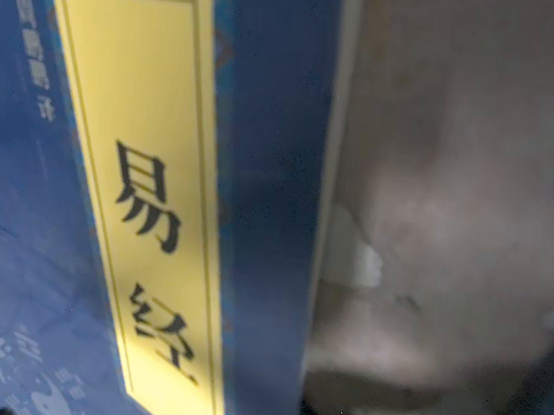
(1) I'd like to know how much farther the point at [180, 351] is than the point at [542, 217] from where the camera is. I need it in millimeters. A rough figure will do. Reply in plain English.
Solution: Measured from the camera, the point at [180, 351] sits behind the point at [542, 217] by 31 mm.
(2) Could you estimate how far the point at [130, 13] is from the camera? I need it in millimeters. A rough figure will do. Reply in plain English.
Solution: The point at [130, 13] lies at roughly 57 mm from the camera.
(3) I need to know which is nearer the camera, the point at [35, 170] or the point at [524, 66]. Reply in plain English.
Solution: For the point at [35, 170] versus the point at [524, 66], closer to the camera is the point at [524, 66].
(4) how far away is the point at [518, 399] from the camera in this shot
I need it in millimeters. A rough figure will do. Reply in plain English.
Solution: The camera is separated from the point at [518, 399] by 76 mm.
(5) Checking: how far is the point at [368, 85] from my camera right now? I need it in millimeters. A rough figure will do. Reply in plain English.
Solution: In this image, the depth of the point at [368, 85] is roughly 60 mm.
